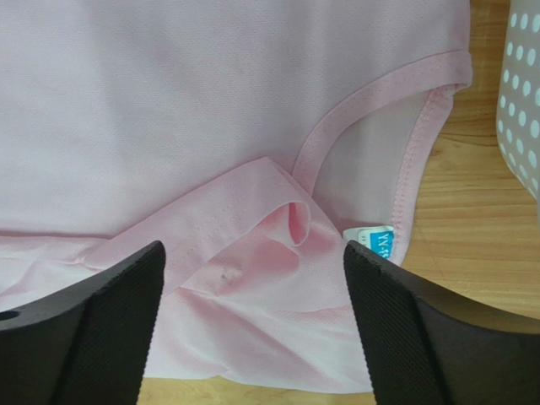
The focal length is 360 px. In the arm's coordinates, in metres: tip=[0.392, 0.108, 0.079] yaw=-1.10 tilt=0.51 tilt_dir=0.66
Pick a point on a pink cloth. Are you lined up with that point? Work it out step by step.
Pink cloth: pixel (216, 126)
Going straight down, the gripper lands at: (269, 187)
Offset right in the image ≈ -0.029 m
Offset up in the image ≈ 0.035 m
Image right, in the arm's axes = (cos(yaw), sin(yaw)) = (cos(-1.10), sin(-1.10)) = (0.454, -0.891)
Image up, in the arm's axes = (-sin(yaw), cos(yaw)) = (0.891, 0.454)
Move = offset right × image right + offset up × image up = -0.029 × (0.454, -0.891) + 0.035 × (0.891, 0.454) = (0.018, 0.042) m
Goal = tip + move = (0.392, 0.108) + (0.018, 0.042) = (0.410, 0.150) m
Length of the move = √(0.018² + 0.042²) = 0.046 m
Lined up (within 0.02 m)? 0.046 ≥ 0.02, so no
